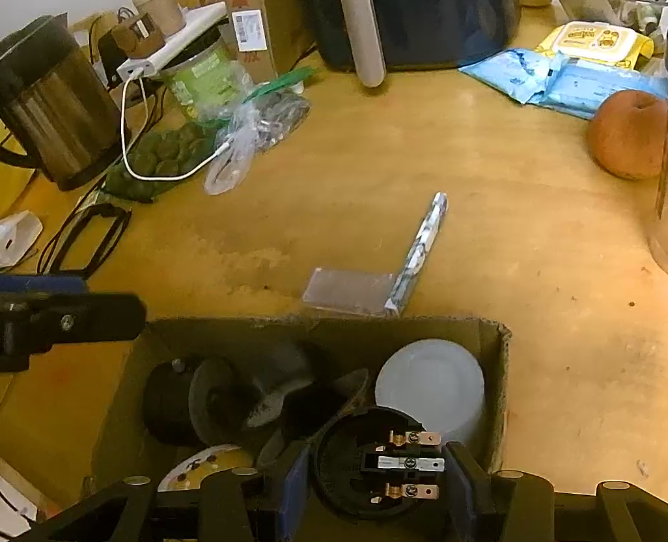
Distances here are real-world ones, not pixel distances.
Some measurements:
Please determine how far apart the point at x=38, y=284 and the point at x=4, y=123 are. Roughly is fine. 592 mm
What's the depth to the point at x=448, y=371? Roughly is fine. 233 mm
Camera distance of the point at x=279, y=34? Roughly is fine. 607 mm
Tell me the distance from the viewpoint to the point at x=38, y=284. Roughly is fine. 207 mm
From the viewpoint of this shot, is the point at x=415, y=21 under 1000 mm away? yes
